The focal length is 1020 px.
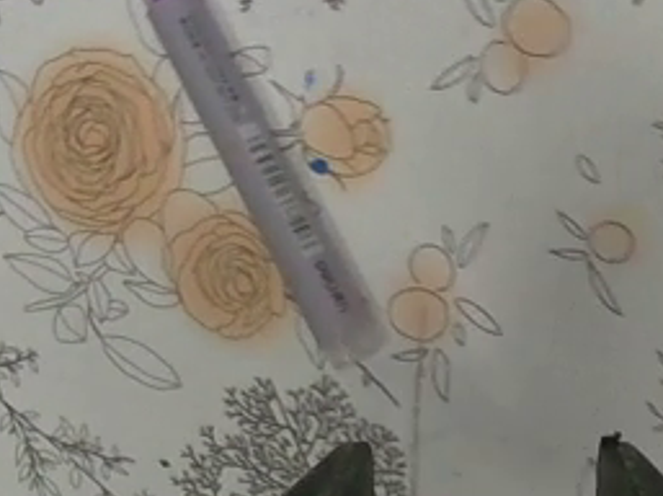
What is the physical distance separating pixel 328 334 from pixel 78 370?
2.45 inches

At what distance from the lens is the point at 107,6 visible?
0.226 m

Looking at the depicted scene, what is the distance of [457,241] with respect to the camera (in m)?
0.202

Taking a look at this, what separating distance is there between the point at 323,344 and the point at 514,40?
0.240 feet

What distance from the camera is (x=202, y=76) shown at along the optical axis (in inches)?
8.62

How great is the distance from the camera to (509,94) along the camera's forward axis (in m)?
0.195

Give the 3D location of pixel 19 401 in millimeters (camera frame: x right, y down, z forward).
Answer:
(-71, 36, 247)

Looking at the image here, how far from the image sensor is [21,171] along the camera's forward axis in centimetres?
23.9

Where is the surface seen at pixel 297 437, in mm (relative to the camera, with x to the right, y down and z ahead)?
(-7, 41, 220)

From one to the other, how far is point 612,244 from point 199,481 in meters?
0.107

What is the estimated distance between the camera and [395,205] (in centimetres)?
20.6

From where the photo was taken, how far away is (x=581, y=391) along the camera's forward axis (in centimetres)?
19.5

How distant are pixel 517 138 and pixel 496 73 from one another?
1.3 centimetres

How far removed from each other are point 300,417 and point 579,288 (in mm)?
67

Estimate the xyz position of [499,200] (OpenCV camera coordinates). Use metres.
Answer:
(0.033, -0.009, 0.198)

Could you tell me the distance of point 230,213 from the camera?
220 mm

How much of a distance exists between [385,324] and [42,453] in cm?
9.2

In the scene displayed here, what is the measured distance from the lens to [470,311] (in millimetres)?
202
